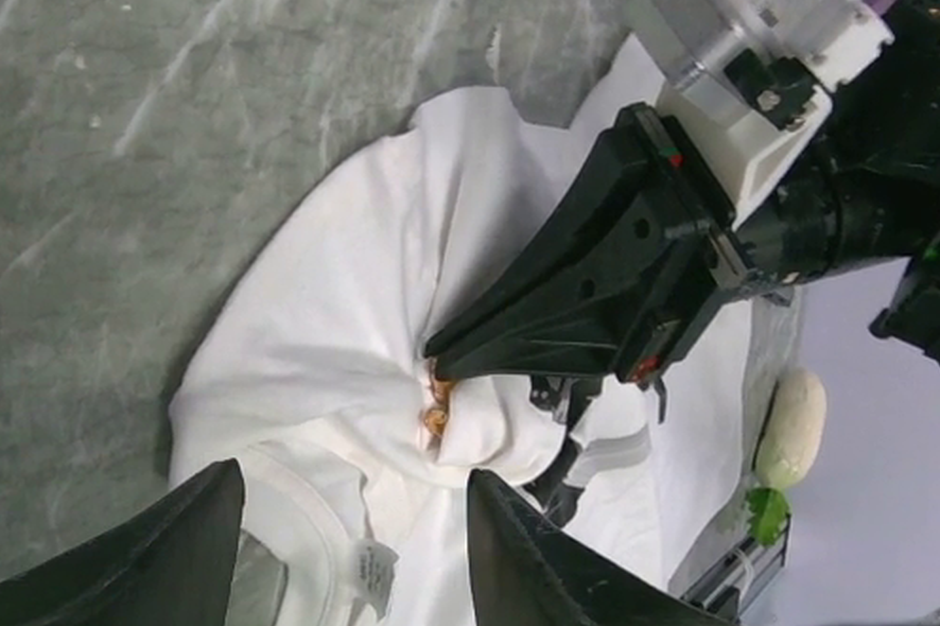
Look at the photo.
Q1. Should the end effector go left or right so it's aligned with the cloth @ (305, 384)?
A1. left

Q2. How far ahead of your fingertips is the cloth @ (305, 384), counting only the way the gripper faces (centimetres)? Digits only.
A2. 10.2

